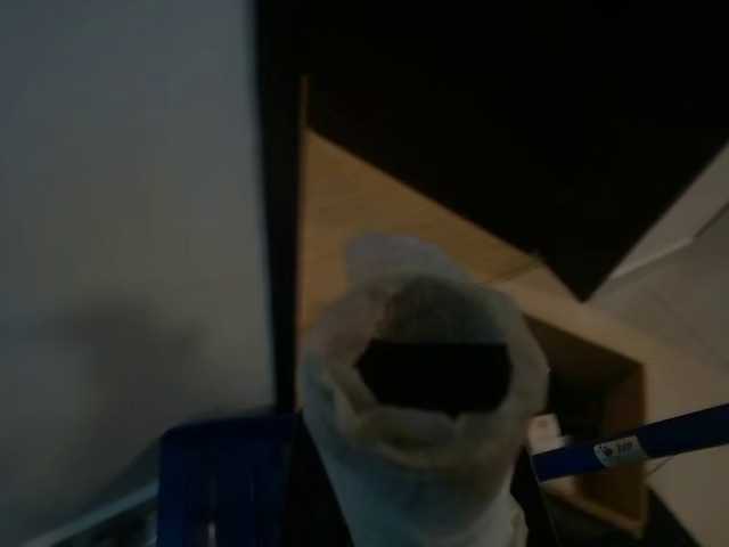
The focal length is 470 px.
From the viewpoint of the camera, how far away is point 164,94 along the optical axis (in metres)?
0.247

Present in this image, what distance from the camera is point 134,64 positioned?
0.752 ft

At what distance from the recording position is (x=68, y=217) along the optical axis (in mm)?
275

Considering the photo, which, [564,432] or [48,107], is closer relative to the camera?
[48,107]

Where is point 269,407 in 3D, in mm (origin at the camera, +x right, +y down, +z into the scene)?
(-149, 205, 697)

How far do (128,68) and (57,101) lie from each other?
37 millimetres

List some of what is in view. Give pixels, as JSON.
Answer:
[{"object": "white sticker", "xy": [621, 450]}]

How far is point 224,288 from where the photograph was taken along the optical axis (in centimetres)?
40.0

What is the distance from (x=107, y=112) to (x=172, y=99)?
33mm

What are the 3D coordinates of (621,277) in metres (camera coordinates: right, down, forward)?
(0.543, 0.015, 0.994)

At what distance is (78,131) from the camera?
240 mm

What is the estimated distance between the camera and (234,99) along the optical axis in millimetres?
268

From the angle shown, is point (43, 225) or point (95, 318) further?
point (95, 318)

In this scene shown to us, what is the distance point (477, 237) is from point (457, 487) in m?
1.047

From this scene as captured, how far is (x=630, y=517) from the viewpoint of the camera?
0.625 meters

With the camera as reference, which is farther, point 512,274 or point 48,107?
point 512,274

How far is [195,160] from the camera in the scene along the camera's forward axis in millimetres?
288

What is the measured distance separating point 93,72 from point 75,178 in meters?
0.065
